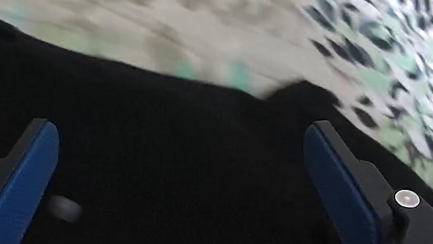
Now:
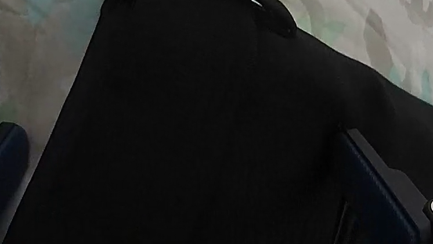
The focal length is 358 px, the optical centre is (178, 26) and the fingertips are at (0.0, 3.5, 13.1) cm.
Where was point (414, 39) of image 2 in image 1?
[224, 38]
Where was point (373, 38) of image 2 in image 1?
[160, 43]
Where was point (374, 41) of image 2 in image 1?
[161, 45]
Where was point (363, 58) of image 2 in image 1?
[136, 58]
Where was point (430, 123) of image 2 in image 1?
[206, 101]
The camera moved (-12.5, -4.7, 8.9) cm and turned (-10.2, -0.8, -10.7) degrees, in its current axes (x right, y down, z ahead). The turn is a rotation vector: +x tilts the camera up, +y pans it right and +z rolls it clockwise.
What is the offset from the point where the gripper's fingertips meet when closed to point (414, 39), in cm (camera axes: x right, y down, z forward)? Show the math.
Match in image 1: (224, 38)
Lens distortion: too large to triangulate
Estimated depth ≈ 22.4 cm
Right of the camera ≈ 17.5 cm
Down from the camera ≈ 1.0 cm
Offset = (right, down, depth) - fingertips = (17.5, 1.0, 22.4) - (0.0, 3.5, 13.1) = (17.5, -2.5, 9.3) cm
Between the fingers? no
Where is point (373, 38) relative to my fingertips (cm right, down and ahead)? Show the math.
Match in image 1: (160, 43)
Lens distortion: too large to triangulate
Estimated depth ≈ 19.4 cm
Right of the camera ≈ 11.8 cm
Down from the camera ≈ 0.7 cm
Offset = (right, down, depth) - fingertips = (11.8, 0.7, 19.4) - (0.0, 3.5, 13.1) = (11.8, -2.8, 6.3) cm
Between the fingers? no
